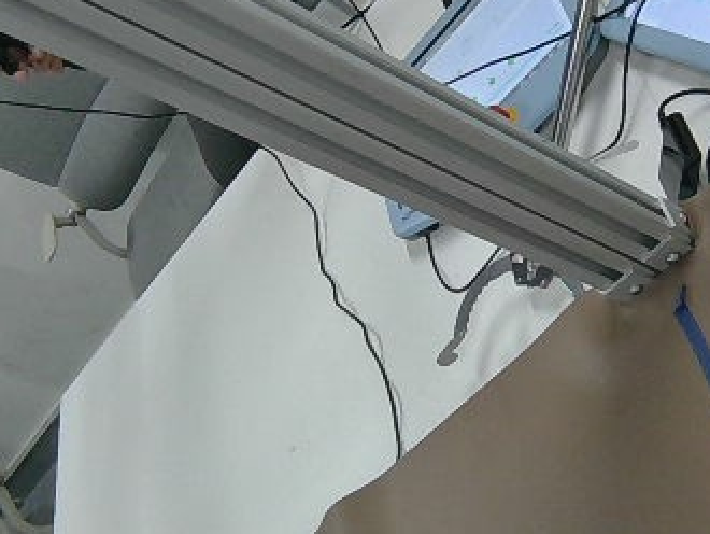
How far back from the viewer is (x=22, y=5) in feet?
1.373

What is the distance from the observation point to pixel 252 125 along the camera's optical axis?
476 mm

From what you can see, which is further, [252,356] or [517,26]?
[252,356]

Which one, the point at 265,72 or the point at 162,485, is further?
the point at 162,485

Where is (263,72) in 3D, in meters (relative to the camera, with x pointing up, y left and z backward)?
(0.088, 0.041, -0.456)

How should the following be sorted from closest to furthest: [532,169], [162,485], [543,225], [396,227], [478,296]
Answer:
[532,169] < [543,225] < [478,296] < [396,227] < [162,485]

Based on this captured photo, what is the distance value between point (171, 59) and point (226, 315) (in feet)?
3.052

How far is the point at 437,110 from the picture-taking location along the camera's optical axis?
1.600 feet

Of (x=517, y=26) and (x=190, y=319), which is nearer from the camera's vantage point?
(x=517, y=26)

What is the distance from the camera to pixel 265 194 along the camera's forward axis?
4.494 feet

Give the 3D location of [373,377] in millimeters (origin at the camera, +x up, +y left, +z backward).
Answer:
(-114, -19, -1031)

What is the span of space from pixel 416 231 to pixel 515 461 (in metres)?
0.367

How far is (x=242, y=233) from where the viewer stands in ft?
4.580

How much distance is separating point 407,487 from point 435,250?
0.308 metres

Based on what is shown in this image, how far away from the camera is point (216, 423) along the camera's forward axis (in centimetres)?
128.4

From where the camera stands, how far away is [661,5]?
788 millimetres

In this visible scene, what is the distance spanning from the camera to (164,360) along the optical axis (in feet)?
4.850

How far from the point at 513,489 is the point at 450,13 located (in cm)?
56.7

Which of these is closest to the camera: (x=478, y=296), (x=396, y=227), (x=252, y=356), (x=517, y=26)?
(x=478, y=296)

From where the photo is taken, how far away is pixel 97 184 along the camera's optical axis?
267.6 cm

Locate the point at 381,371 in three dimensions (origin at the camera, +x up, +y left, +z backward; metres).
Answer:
(-0.107, -0.028, -1.020)

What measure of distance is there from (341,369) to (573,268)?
52.8 centimetres

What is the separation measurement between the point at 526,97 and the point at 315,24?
0.479m
